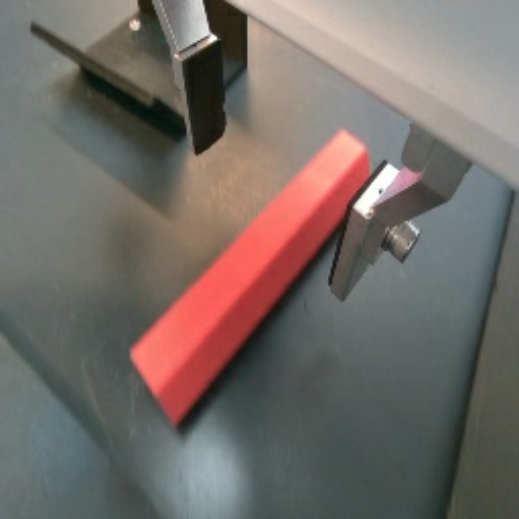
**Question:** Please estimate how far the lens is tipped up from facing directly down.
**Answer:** 35°.

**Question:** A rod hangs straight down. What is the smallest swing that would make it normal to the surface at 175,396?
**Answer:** 60°.

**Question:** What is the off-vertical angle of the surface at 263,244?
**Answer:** 89°.

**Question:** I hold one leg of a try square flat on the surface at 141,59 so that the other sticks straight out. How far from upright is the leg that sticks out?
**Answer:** 1°.

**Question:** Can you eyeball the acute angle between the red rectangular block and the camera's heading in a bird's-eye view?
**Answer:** 42°.

